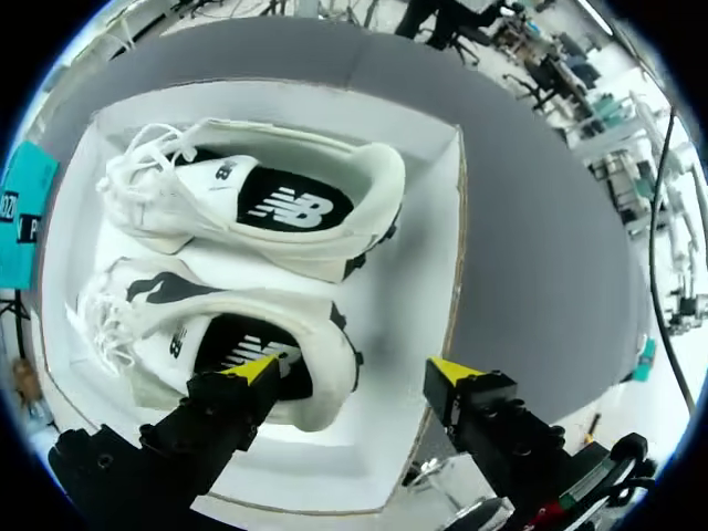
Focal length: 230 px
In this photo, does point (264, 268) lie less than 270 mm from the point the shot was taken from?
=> Yes
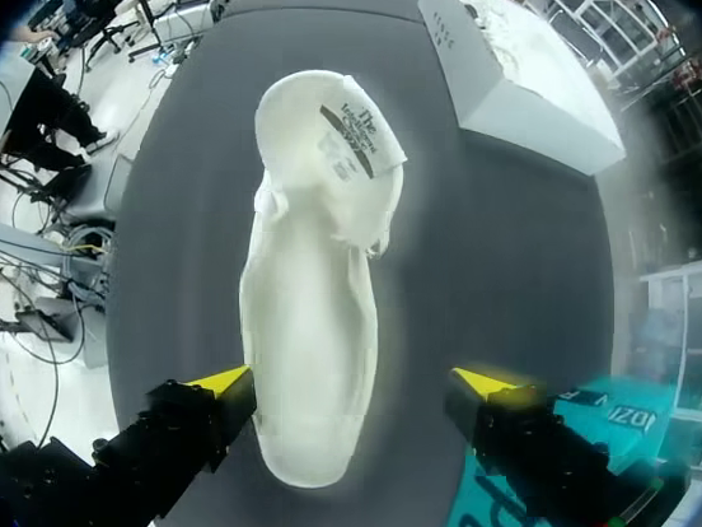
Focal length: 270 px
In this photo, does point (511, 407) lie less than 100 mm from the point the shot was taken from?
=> Yes
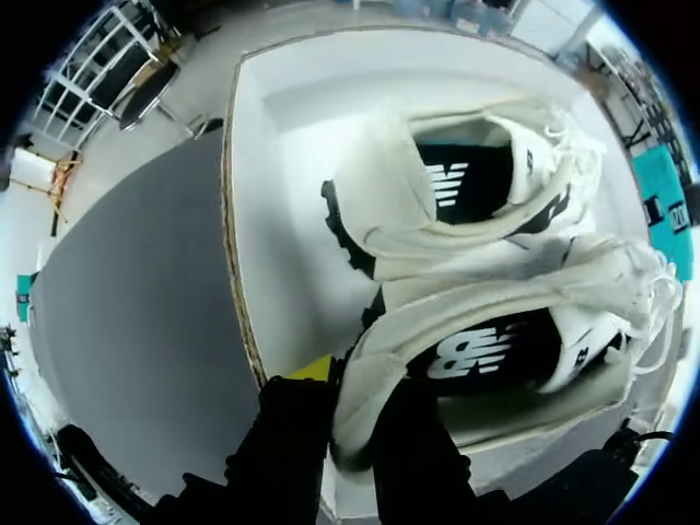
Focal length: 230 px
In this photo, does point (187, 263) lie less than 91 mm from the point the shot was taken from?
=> No
